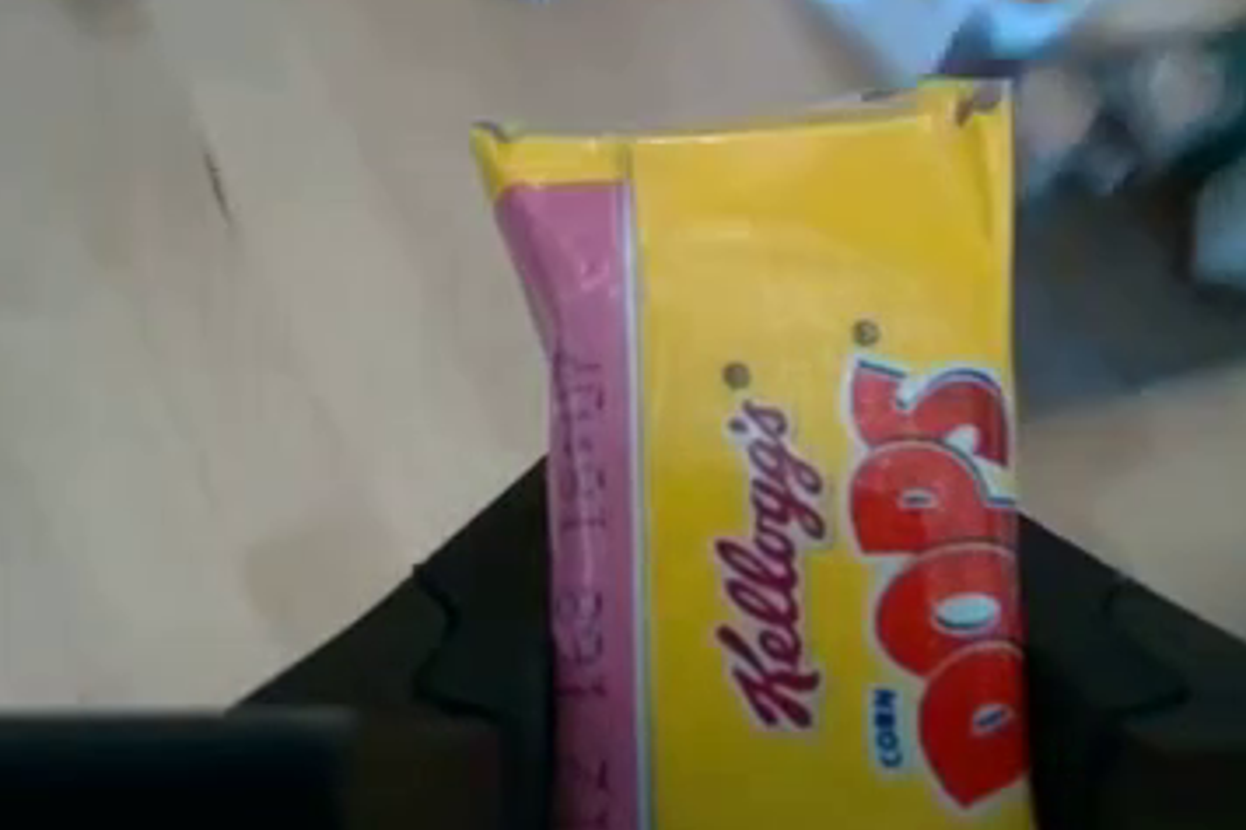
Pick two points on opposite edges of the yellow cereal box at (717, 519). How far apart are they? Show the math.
Actual size ~ 2.9 cm
Opposite edges: (551, 529), (1012, 503)
Size in pixels = sqrt((1012 - 551)**2 + (529 - 503)**2) = 462 px
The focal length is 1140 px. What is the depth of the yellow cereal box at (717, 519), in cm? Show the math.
Depth = focal length * actual size / size in pixels = 1140 * 2.9 / 462 = 7.2 cm
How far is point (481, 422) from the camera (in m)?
0.388
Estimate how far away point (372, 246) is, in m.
0.400
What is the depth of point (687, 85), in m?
0.451
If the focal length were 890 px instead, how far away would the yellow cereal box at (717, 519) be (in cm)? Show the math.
Depth = focal length * actual size / size in pixels = 890 * 2.9 / 462 = 5.6 cm
